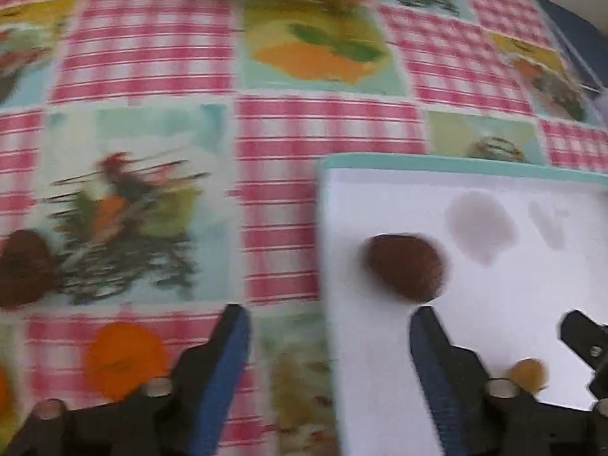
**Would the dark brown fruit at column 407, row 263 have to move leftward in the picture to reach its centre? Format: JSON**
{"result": "yes"}

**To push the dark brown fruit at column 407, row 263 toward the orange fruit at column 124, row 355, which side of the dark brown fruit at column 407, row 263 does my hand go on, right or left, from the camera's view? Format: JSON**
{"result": "right"}

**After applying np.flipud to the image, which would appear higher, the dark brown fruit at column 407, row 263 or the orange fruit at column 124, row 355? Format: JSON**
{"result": "the orange fruit"}

